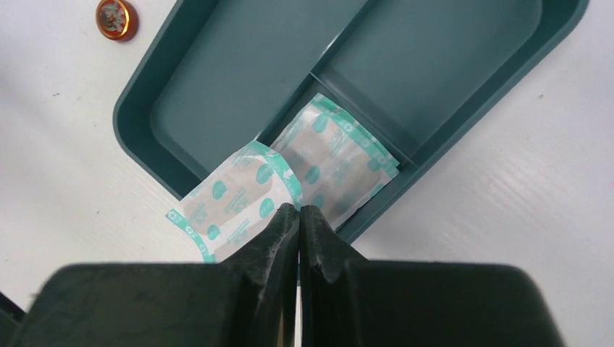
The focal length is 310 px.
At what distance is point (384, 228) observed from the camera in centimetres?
19.5

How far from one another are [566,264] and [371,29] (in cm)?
17.5

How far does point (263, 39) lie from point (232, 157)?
3.00 inches

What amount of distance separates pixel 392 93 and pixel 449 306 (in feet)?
0.529

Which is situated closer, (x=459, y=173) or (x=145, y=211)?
(x=459, y=173)

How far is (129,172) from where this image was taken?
223 millimetres

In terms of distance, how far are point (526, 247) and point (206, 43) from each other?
22.7 centimetres

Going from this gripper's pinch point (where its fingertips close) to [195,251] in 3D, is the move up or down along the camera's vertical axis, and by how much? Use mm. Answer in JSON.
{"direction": "down", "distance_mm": 40}

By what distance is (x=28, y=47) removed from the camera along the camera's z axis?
0.712ft

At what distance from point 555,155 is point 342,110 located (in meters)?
0.118

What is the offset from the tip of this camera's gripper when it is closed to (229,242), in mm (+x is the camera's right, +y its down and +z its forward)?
(-41, 22, 29)

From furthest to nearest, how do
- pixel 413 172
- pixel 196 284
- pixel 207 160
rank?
1. pixel 207 160
2. pixel 413 172
3. pixel 196 284

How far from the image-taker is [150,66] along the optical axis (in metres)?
0.178

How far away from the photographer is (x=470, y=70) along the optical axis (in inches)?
6.57

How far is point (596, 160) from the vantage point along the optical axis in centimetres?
16.5

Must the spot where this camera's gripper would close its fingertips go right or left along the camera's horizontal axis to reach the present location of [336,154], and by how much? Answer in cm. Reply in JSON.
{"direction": "right", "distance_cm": 2.1}

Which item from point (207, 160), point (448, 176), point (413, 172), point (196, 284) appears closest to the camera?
point (196, 284)

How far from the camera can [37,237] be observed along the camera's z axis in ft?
0.833

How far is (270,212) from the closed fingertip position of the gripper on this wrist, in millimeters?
20

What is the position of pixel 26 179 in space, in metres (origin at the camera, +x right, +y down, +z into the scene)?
(-0.219, 0.006, 0.243)

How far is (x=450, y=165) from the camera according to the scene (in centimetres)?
18.0

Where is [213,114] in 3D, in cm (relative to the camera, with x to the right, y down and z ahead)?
(-5.9, -3.7, 20.0)

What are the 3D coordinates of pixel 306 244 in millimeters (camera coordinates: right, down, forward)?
(1, 22, 95)

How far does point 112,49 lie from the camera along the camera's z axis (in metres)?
0.205

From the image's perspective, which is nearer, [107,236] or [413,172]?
[413,172]

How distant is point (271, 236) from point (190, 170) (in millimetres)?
133

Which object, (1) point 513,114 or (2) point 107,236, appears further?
(2) point 107,236
